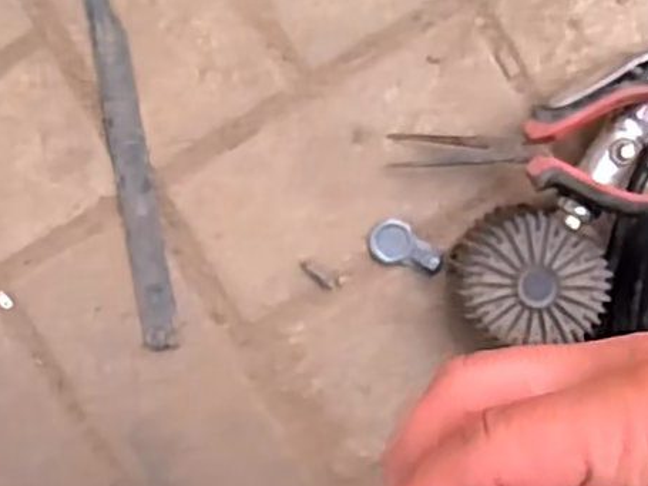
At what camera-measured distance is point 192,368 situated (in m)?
0.463

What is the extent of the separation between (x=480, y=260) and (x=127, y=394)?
0.206 metres

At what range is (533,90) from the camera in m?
0.446

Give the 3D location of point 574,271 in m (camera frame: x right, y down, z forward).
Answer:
(0.120, 0.012, 0.422)

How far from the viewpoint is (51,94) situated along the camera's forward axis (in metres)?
0.437

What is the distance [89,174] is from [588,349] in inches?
12.03

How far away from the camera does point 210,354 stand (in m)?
0.463

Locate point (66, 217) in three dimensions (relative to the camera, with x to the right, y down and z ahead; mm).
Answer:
(-144, -15, 449)

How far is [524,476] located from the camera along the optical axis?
0.197 meters

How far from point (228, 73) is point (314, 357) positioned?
0.160m

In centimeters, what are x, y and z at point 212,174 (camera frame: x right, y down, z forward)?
(-6.1, -3.8, 44.5)

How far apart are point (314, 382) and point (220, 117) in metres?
0.153

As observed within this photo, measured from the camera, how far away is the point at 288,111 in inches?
17.45

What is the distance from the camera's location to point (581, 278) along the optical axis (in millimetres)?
423

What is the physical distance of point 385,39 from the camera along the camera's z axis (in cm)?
43.8

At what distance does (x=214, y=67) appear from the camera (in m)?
0.437

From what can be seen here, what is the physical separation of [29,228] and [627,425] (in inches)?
13.78
